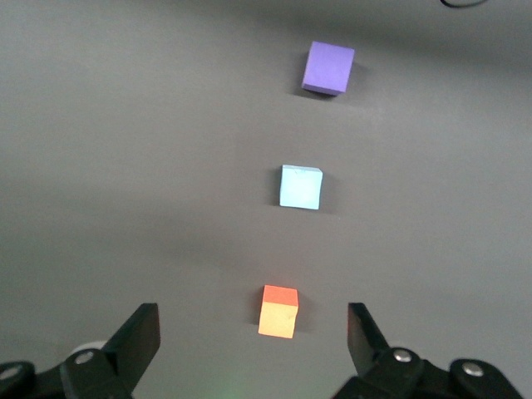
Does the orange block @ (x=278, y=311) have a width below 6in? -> Yes.
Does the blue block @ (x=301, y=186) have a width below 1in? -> No.
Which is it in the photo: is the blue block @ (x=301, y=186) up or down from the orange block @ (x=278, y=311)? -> up
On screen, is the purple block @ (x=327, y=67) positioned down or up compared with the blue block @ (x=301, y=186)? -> up
